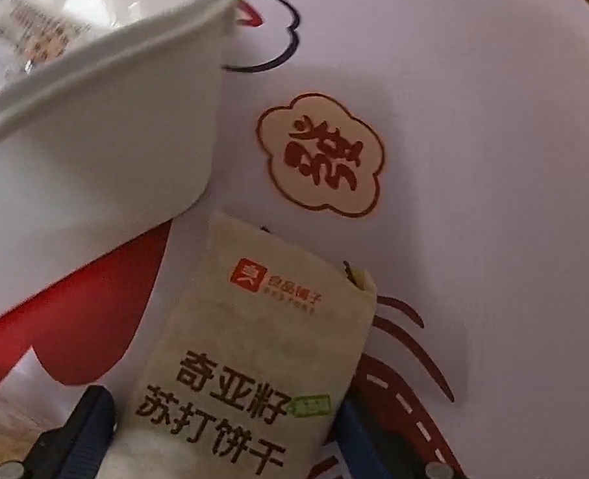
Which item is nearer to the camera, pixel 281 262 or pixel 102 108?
pixel 102 108

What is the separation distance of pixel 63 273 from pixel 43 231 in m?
0.034

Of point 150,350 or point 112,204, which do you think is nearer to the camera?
point 112,204

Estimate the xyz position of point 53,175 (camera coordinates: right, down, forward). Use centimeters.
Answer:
(-4.8, -1.5, 7.0)

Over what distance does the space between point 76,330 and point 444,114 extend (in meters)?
0.178

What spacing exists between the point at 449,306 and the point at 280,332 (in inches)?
2.63

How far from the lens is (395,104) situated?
16.8 cm

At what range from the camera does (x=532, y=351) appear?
5.46 inches

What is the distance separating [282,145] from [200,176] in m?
0.042

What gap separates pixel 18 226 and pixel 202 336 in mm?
60

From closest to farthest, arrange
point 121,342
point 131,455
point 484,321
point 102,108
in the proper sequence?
1. point 102,108
2. point 131,455
3. point 121,342
4. point 484,321

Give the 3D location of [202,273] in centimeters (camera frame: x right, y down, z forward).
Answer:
(-2.8, 1.0, 11.9)

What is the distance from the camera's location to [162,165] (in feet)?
0.315

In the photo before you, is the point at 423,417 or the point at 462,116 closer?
the point at 423,417

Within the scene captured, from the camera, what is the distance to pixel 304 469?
0.101 m

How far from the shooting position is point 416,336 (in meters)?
0.133

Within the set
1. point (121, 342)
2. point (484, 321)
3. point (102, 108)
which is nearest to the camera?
point (102, 108)

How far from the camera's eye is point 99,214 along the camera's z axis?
98 millimetres

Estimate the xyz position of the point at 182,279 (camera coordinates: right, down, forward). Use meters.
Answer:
(-0.037, 0.013, 0.127)

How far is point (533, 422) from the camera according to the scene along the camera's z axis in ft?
0.423

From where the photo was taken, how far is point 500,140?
0.173 metres

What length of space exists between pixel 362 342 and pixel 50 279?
102 millimetres

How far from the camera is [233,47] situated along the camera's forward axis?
16.7 cm
